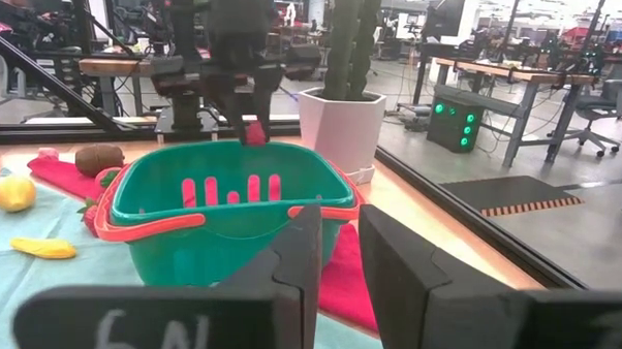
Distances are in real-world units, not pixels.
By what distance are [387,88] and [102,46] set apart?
3.220 metres

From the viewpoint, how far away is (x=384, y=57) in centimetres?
441.9

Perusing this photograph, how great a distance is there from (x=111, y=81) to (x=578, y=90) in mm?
3568

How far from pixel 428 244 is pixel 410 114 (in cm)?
389.0

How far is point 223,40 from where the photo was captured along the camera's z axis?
0.334 metres

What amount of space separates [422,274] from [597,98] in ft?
14.113

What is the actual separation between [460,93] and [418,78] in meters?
0.694

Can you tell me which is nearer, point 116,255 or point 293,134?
point 116,255

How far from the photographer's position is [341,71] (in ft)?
1.653

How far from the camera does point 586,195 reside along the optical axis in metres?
2.424

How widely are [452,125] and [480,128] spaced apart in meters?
0.589

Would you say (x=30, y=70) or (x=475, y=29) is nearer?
(x=30, y=70)

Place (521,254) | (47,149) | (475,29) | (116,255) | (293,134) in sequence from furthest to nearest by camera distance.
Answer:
(475,29), (293,134), (47,149), (521,254), (116,255)

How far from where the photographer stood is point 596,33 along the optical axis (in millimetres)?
3268

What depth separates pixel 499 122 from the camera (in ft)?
10.859

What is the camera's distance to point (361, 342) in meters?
0.280

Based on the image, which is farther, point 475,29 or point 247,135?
point 475,29

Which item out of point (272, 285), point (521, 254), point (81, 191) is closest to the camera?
point (272, 285)

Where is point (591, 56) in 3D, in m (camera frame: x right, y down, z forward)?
(2.530, -1.066, 2.964)

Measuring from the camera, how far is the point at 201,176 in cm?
40.5

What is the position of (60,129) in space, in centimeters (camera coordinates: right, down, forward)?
(-49.5, -8.9, 64.1)

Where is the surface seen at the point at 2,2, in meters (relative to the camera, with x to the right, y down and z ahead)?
(-1.725, -0.960, 1.793)

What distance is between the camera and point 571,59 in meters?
2.841
